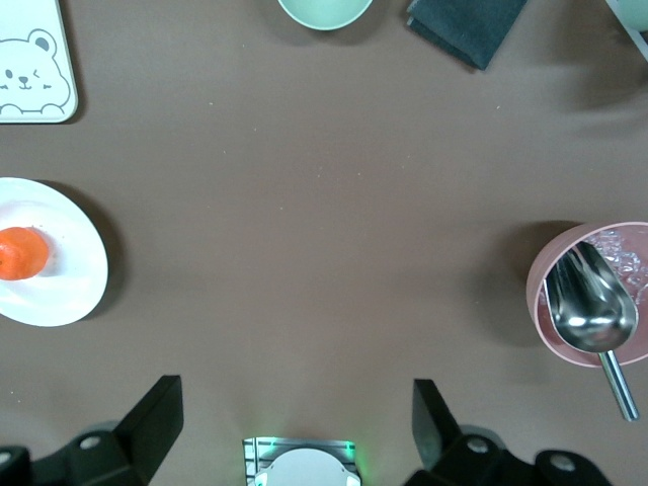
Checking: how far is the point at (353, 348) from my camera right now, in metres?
Maybe 0.622 m.

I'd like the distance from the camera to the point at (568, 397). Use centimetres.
Roughly 63.6 cm.

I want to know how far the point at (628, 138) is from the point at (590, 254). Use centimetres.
About 16.2 cm apart.

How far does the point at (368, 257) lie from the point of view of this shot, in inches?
Around 22.6 in.

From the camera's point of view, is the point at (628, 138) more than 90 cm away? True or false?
false

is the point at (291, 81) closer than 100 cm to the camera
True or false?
true

